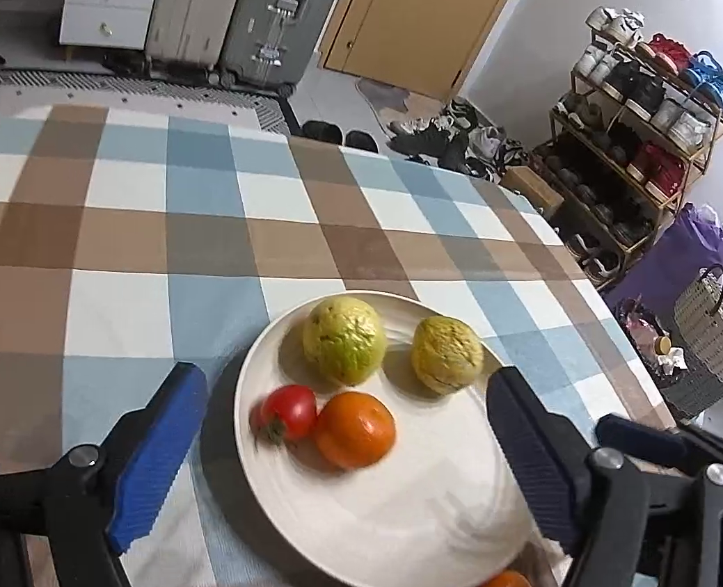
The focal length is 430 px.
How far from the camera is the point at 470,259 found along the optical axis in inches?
16.62

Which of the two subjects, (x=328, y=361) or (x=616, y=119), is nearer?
(x=328, y=361)

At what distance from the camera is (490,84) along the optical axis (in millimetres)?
2241

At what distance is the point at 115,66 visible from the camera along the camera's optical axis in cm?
121.6

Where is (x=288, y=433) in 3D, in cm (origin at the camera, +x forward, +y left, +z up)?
(19.9, 3.5, -6.9)

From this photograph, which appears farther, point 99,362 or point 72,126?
point 72,126

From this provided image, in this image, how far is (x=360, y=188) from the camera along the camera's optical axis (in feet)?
1.402

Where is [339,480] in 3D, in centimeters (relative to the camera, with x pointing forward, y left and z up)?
(21.4, 1.1, -10.0)

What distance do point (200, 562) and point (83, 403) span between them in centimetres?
9.9

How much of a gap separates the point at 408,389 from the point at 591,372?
0.225m

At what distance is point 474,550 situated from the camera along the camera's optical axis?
20.6 cm

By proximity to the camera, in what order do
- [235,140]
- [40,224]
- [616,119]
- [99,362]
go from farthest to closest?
[616,119], [235,140], [40,224], [99,362]

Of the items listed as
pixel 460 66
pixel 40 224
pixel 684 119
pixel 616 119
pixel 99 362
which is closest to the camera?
pixel 99 362

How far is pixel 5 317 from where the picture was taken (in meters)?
0.184

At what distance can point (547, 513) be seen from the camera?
0.076 m

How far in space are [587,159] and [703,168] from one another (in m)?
0.530

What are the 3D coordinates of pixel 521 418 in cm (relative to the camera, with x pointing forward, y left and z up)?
(9.5, -3.8, -3.0)

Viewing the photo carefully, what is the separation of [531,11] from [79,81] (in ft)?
7.495

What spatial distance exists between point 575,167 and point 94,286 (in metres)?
1.801

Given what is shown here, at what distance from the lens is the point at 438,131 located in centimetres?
162.0

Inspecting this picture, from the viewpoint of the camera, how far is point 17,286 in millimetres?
199

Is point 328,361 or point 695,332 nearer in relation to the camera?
point 328,361

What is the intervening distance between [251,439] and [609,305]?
1.552 metres
